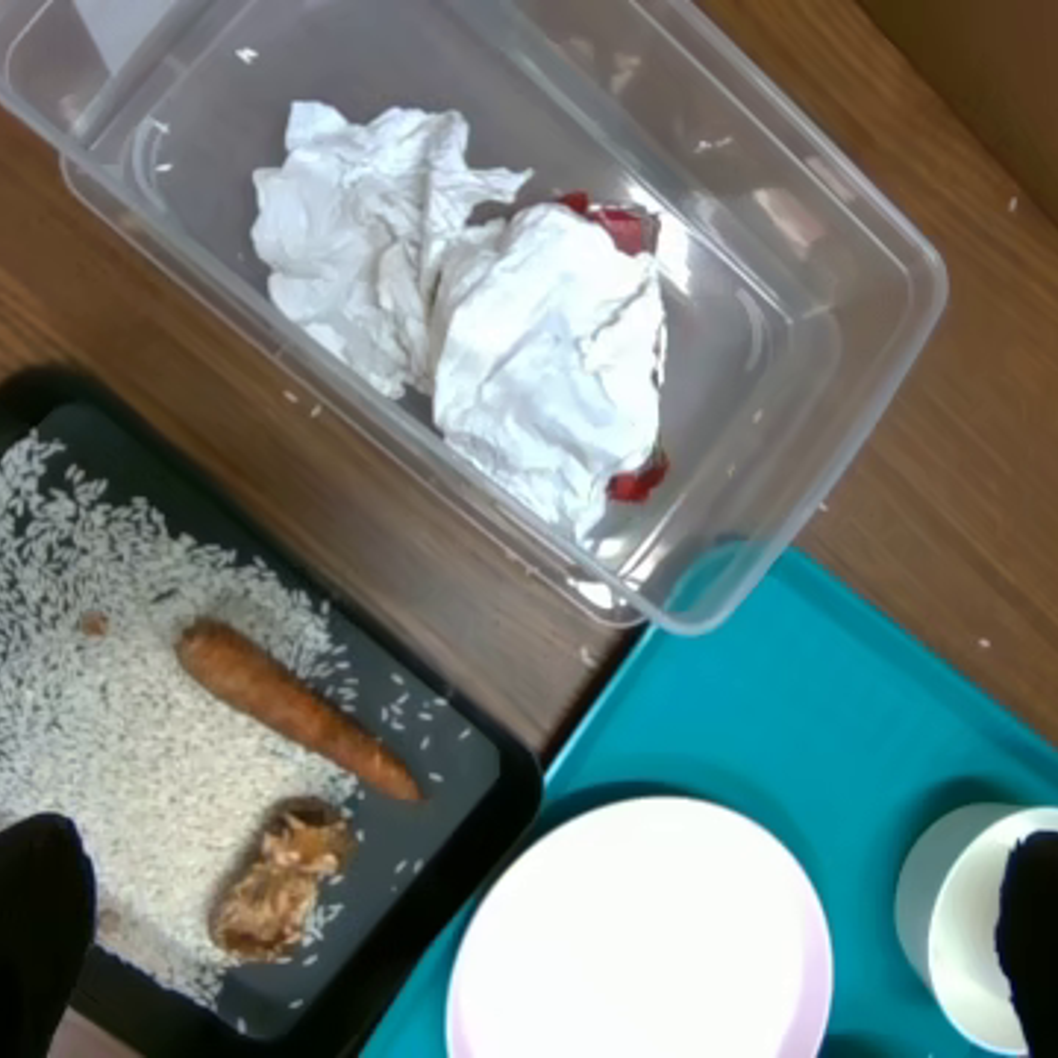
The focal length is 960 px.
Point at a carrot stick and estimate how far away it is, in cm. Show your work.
Location: (230, 665)
Opposite edges: (183, 633), (415, 798)
Apparent size = √((415 - 183)² + (798 - 633)²) = 285 px
Physical size ≈ 12.1 cm
Depth = focal length · physical size / apparent size = 960 · 12.1 / 285 = 40.8 cm
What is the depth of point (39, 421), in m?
0.385
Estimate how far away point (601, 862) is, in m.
0.441
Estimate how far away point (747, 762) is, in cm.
46.7
